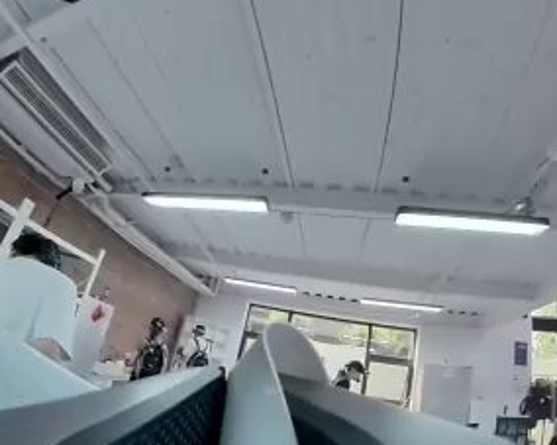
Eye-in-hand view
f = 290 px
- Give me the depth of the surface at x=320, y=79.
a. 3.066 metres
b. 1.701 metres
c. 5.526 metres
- b.
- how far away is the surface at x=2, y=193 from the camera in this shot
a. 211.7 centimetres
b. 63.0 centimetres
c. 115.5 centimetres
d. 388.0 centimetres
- a.
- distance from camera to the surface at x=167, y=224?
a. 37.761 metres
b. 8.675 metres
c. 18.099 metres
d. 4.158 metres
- d.
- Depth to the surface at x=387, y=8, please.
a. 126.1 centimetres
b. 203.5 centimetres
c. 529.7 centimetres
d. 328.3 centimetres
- a.
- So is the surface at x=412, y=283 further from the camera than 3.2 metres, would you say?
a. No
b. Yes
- b.
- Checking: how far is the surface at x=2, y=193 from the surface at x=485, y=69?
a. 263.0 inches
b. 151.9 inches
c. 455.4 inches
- b.
